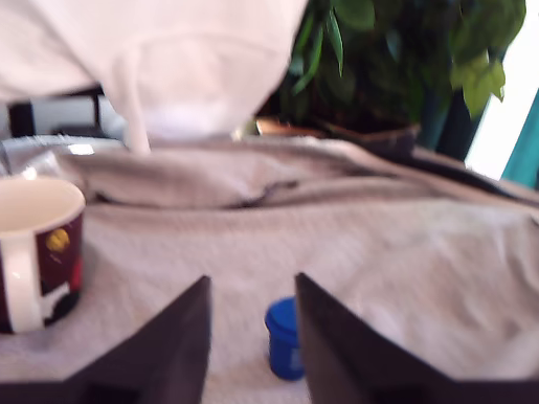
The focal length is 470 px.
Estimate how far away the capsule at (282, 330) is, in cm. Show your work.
Real size ≈ 4.7 cm
Edges: (279, 300), (288, 380)
Apparent size = sqrt((288 - 279)^2 + (380 - 300)^2) = 81 px
Distance from the camera = focal length * real size / apparent size = 470 * 4.7 / 81 = 27.3 cm
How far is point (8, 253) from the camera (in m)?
0.280
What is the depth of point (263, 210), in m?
0.457
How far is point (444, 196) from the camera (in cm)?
48.3
